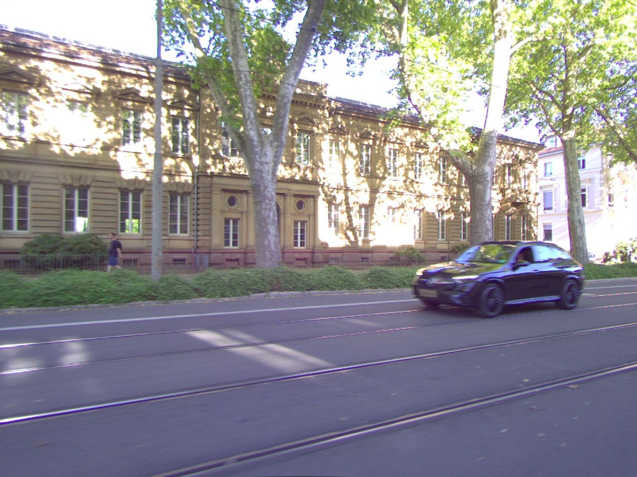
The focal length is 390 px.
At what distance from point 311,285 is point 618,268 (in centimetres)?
1913

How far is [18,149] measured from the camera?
17722 millimetres

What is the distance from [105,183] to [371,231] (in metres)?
17.0

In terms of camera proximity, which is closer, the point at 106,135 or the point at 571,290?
the point at 571,290

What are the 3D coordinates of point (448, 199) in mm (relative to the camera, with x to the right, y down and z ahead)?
(10312, -2975, 31683)

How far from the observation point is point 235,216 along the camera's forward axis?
897 inches

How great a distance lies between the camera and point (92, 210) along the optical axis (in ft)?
63.5

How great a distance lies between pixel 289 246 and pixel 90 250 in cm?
1079

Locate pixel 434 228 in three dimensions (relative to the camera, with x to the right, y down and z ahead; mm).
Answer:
(8979, -752, 30941)

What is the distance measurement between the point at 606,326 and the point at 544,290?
2.60 meters

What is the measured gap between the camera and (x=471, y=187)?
17.3 metres

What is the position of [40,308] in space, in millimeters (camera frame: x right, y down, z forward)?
(-5806, 1405, 7956)

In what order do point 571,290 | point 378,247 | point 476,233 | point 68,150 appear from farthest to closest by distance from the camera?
point 378,247 → point 68,150 → point 476,233 → point 571,290

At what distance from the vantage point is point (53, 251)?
16.1 metres

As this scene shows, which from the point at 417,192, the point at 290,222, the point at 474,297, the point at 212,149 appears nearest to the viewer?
the point at 474,297

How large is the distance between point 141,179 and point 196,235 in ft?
13.1

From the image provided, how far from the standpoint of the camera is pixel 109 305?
8.37m

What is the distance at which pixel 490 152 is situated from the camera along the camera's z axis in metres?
17.0

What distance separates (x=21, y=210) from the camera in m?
21.1

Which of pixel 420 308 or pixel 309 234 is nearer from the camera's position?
pixel 420 308

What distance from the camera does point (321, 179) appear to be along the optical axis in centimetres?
2485

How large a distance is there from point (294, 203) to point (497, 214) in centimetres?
1927
